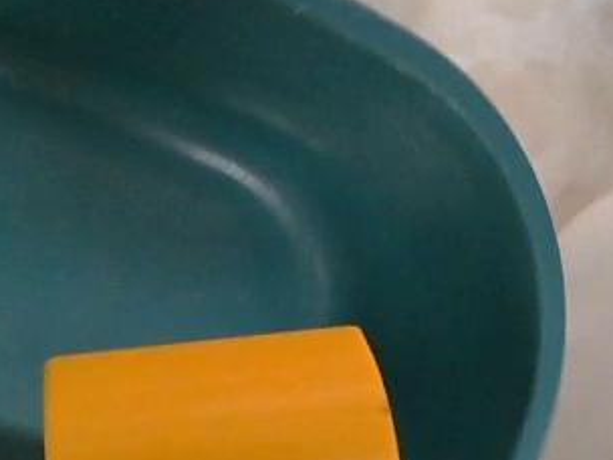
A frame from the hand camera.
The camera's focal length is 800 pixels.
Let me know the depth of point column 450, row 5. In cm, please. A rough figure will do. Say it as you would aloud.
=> twenty centimetres
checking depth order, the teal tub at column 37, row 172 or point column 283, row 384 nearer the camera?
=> point column 283, row 384
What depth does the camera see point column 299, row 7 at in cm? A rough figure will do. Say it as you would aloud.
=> twelve centimetres
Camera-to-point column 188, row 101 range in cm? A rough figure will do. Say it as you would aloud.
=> sixteen centimetres
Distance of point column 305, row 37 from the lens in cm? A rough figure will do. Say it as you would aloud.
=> twelve centimetres
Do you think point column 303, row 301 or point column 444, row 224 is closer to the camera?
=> point column 444, row 224
